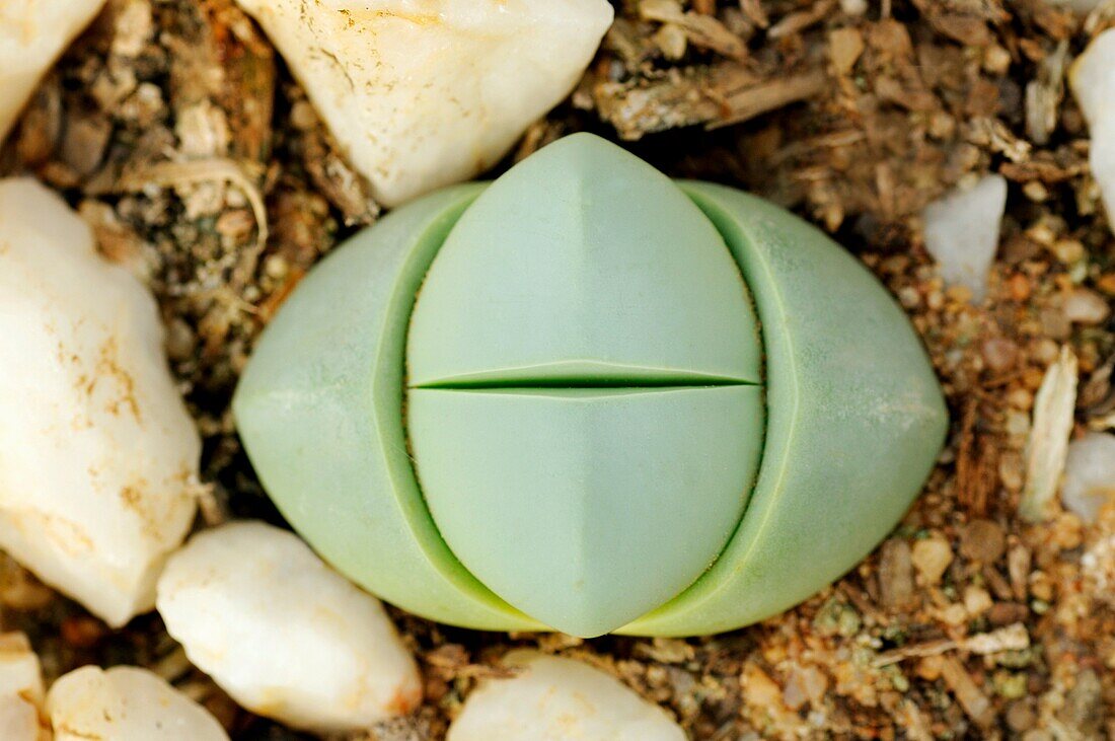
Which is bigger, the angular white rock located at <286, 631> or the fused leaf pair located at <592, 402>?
the fused leaf pair
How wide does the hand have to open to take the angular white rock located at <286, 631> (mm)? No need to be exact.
10 millimetres
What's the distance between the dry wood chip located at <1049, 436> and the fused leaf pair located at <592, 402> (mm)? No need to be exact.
38 millimetres
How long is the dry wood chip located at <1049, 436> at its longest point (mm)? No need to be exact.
12 millimetres
